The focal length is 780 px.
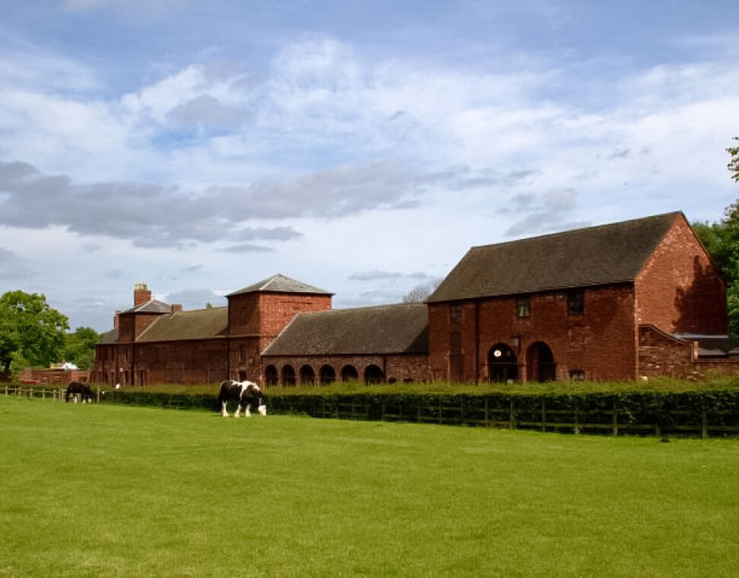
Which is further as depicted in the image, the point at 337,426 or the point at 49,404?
the point at 49,404

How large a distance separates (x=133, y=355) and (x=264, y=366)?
23427 millimetres

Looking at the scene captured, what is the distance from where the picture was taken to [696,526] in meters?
10.6

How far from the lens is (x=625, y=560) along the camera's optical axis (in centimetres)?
904

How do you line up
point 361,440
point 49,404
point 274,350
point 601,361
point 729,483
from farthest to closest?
point 274,350, point 49,404, point 601,361, point 361,440, point 729,483

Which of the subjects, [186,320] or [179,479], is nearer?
[179,479]

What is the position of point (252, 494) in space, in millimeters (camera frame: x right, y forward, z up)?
(-2007, 13375, -3515)

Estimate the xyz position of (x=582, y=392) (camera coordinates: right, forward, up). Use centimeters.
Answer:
(694, 2558, -339)

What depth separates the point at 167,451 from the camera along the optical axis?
19.8m

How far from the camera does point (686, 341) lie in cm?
3269

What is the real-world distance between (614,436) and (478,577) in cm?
1710

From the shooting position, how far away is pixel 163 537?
10.3 metres

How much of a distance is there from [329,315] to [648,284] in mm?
28450

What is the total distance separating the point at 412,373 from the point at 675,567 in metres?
37.8

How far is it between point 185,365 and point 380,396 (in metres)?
39.4

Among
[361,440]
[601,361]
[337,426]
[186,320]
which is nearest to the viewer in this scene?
[361,440]

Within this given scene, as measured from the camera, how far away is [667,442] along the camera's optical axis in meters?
21.8

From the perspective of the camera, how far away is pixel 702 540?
32.4 ft

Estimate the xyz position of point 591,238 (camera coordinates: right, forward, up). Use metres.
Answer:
(11.16, 39.41, 2.55)

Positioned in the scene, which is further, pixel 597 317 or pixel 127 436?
pixel 597 317

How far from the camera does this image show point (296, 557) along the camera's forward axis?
9336 millimetres

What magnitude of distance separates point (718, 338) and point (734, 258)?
7.88 meters

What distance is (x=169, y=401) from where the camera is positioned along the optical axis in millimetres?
48562
